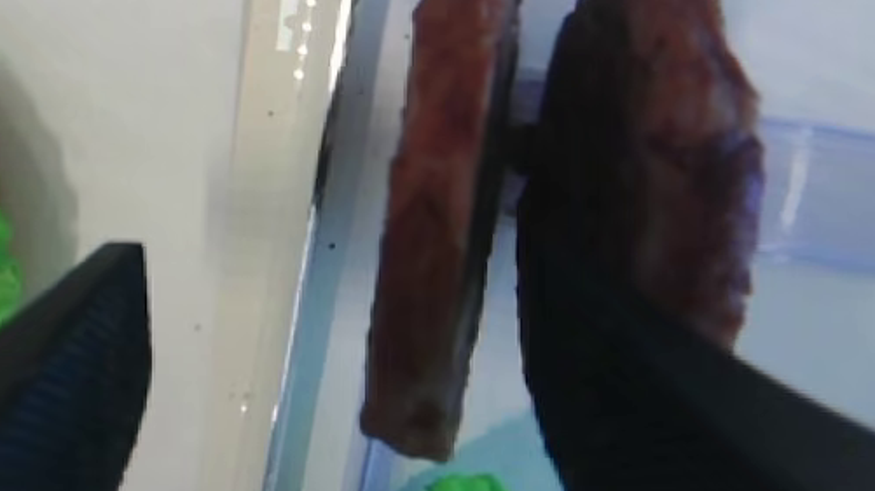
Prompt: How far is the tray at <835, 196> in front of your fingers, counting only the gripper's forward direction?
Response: about 8.0 centimeters

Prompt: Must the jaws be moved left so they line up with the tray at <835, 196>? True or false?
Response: false

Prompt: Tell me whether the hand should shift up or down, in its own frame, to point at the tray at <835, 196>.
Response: down

